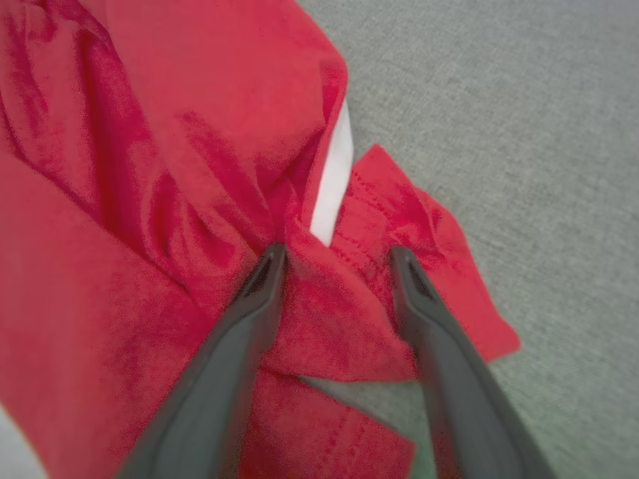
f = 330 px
Query: What's the distance from my viewpoint to the garment @ x=118, y=200? [cm] Leave out the unit.
Result: 11.1
Query: What's the depth of the surface at x=546, y=248 in this frame? [cm] Leave out the unit.
Result: 9.9
Query: Tell me the distance from the viewpoint to the surface at x=84, y=395. [cm] Leave out the unit.
Result: 8.6
Query: What is the distance between the garment @ x=118, y=200 and the surface at x=126, y=156, measured point to point? [cm] Leave out the unit.
Result: 1.6
Query: depth of the surface at x=410, y=104
[cm] Leave out the unit.
Result: 12.2
Query: What depth does the camera see the surface at x=456, y=377 at? [cm] Leave out the unit.
Result: 6.5
